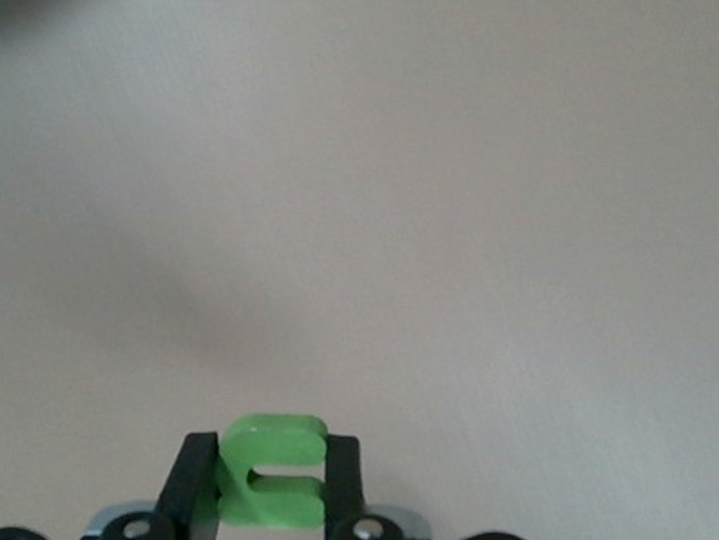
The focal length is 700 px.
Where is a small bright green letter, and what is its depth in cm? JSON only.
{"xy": [241, 475], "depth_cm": 14.9}
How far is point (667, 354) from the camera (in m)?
0.232
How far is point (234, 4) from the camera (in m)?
0.233
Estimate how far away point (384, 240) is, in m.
0.232
